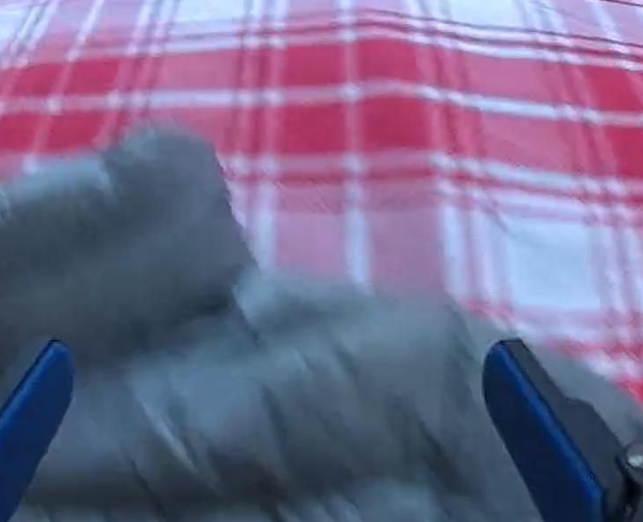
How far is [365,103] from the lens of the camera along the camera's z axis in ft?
0.808

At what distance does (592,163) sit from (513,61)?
2.81 inches

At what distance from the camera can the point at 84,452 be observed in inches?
6.25

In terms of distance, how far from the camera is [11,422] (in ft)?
0.274

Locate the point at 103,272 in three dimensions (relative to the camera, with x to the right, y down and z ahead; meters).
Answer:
(-0.077, 0.005, 0.182)

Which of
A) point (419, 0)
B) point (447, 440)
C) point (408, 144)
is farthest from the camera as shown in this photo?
point (419, 0)

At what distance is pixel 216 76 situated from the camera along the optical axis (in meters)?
0.261

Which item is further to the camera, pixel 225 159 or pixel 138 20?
pixel 138 20

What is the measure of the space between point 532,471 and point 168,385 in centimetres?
11.3

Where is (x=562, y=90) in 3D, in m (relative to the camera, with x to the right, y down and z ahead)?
(0.125, -0.083, 0.247)

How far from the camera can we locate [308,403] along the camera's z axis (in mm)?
159

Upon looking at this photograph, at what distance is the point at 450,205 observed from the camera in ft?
0.720

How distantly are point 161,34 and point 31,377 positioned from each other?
0.241 meters

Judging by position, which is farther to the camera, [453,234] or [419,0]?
[419,0]

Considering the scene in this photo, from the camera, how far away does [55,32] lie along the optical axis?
0.290m

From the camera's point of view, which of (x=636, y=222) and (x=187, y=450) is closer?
(x=187, y=450)

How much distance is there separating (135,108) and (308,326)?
0.156 meters

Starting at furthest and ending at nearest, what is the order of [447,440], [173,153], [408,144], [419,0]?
[419,0]
[408,144]
[173,153]
[447,440]

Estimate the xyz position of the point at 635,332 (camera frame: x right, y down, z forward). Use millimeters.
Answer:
(125, 32, 190)

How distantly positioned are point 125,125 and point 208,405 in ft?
0.508

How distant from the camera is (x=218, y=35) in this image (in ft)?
0.905

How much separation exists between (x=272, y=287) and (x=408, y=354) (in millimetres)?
51

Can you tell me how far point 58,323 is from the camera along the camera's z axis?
17.9cm
